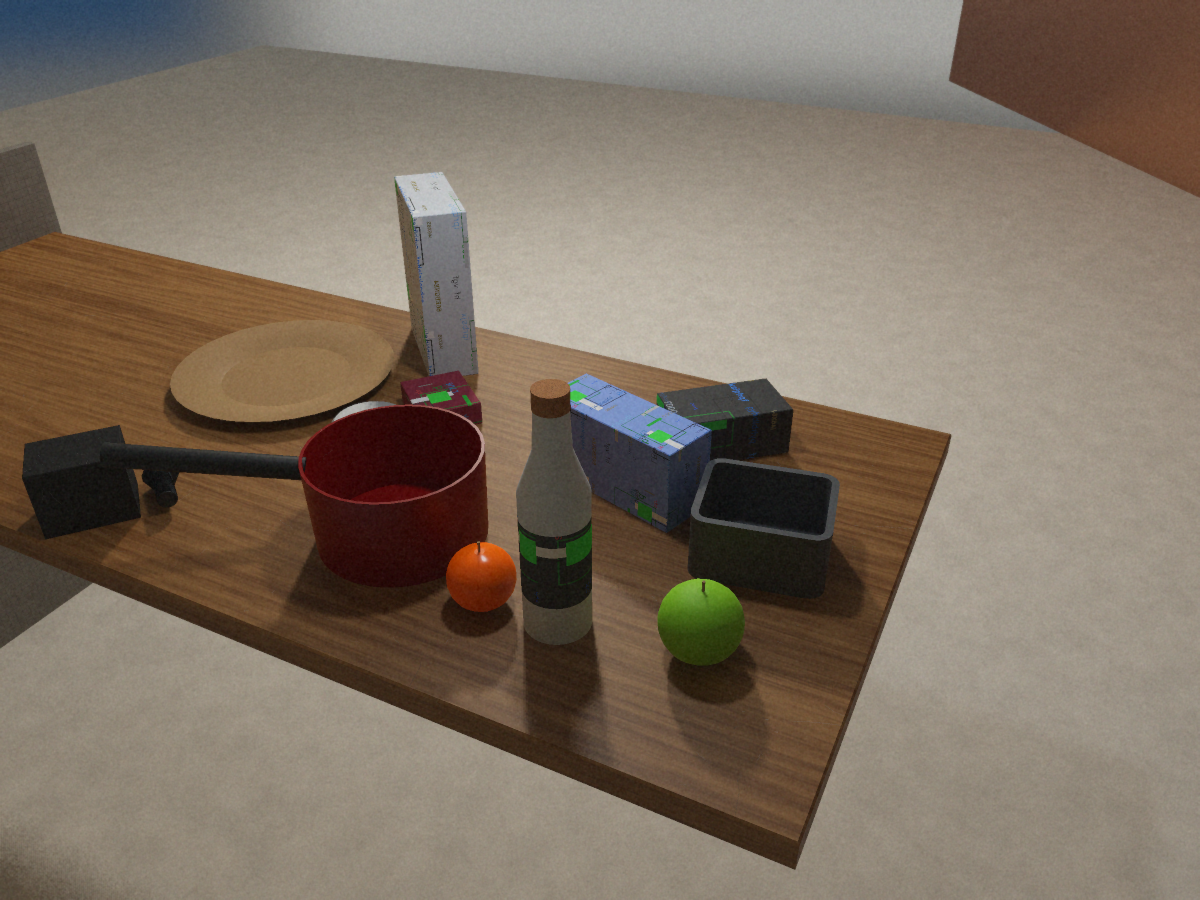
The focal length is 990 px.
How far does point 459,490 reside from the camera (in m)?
0.879

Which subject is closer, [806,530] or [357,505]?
[357,505]

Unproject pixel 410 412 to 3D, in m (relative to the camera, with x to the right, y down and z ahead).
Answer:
(-0.189, -0.037, 0.990)

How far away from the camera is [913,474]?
1.051 metres

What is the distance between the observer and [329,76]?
5617mm

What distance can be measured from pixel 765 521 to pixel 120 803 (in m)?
1.122

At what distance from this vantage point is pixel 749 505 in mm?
970

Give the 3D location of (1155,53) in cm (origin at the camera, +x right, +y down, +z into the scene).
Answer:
(222.6, -158.9, 396.8)

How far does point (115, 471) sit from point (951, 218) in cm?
331.8

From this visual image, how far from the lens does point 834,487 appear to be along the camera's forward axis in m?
0.916

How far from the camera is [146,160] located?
425.9 cm

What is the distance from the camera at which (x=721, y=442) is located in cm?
105.6

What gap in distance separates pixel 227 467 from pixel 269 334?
1.525 feet

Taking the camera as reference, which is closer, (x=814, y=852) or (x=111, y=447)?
(x=111, y=447)

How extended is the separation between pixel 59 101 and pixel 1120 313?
5.073 metres

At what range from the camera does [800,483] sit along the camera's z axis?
94.1 centimetres

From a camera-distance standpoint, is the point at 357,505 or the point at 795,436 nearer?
the point at 357,505
